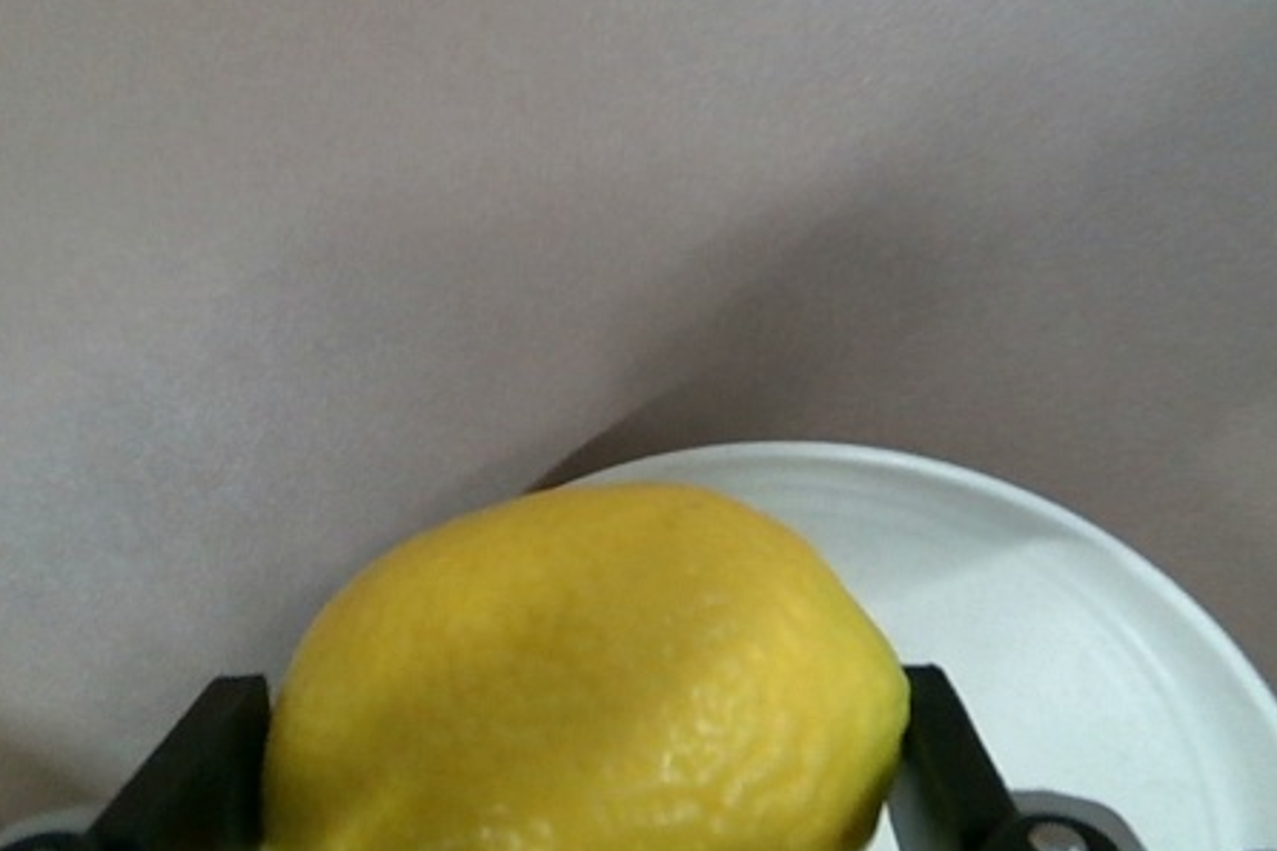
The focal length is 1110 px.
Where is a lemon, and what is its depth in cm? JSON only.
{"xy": [585, 729], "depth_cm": 11.8}
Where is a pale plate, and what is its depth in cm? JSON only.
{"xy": [1080, 628], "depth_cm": 19.7}
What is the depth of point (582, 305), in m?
0.207
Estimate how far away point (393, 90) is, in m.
0.204
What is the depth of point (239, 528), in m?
0.219
